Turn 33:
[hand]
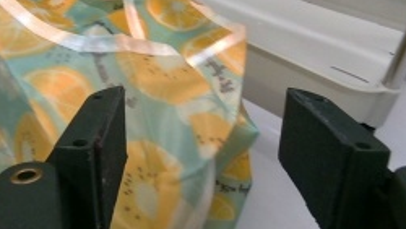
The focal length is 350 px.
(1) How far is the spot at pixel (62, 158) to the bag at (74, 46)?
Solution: about 0.109 m
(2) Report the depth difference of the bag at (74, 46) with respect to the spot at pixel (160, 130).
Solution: about 0.025 m
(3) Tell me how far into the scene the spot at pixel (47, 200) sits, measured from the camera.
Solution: about 0.061 m
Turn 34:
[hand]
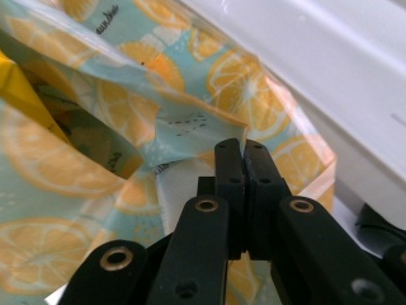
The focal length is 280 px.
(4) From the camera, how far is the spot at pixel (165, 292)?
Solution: about 0.047 m
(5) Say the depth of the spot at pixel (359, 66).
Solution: about 0.194 m
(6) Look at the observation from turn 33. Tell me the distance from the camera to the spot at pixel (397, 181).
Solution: about 0.073 m
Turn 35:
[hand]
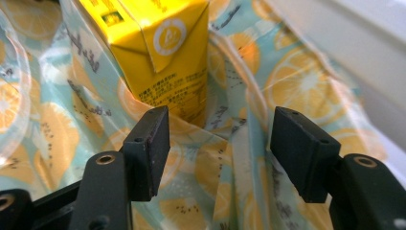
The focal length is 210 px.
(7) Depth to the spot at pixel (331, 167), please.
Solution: about 0.070 m
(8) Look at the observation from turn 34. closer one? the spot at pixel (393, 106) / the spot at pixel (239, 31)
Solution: the spot at pixel (393, 106)
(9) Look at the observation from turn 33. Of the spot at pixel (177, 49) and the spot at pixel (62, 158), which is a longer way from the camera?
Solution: the spot at pixel (177, 49)
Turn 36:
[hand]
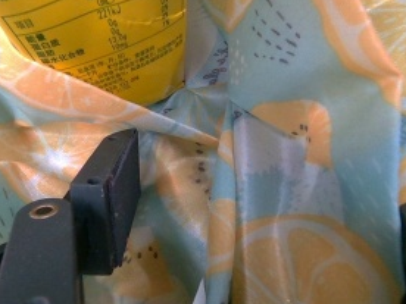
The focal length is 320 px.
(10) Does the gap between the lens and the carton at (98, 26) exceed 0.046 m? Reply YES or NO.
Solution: YES
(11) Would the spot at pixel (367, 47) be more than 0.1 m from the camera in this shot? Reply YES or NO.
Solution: NO
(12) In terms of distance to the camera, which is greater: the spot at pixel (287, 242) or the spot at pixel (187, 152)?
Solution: the spot at pixel (187, 152)
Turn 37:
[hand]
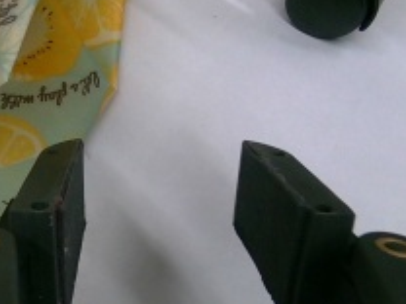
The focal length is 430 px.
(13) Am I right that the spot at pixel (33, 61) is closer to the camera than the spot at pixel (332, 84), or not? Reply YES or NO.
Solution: YES
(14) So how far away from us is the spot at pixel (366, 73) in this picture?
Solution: about 0.183 m
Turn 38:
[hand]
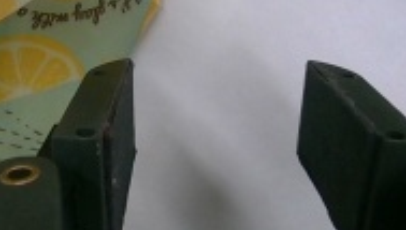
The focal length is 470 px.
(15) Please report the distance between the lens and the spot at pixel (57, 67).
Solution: about 0.127 m
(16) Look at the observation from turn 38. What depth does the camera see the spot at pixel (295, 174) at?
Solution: about 0.138 m
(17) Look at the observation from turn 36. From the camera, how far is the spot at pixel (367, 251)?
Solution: about 0.075 m
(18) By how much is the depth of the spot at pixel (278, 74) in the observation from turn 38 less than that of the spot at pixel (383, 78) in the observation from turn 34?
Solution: 0.040 m
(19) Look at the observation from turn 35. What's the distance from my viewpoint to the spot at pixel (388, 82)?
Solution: about 0.127 m
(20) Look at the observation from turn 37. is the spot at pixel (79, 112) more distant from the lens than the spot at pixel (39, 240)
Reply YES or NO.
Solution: YES
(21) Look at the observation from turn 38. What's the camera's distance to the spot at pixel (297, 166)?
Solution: about 0.139 m
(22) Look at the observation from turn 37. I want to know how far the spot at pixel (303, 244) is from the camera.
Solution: about 0.078 m
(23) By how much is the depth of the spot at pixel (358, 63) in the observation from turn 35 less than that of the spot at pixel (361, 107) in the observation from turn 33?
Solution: 0.131 m
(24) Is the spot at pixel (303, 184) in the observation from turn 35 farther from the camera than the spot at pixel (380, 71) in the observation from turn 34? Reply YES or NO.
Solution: NO
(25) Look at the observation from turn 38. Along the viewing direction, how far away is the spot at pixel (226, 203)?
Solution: about 0.134 m
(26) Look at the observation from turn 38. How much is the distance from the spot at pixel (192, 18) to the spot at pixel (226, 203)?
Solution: about 0.062 m
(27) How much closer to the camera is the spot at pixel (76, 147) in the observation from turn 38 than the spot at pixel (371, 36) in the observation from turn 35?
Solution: 0.051 m
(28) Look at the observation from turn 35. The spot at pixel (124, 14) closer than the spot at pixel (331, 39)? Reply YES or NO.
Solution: YES
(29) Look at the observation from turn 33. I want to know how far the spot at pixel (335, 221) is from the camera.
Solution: about 0.083 m
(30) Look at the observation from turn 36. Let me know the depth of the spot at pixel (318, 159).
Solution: about 0.084 m
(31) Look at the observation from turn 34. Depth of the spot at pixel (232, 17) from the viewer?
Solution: about 0.213 m
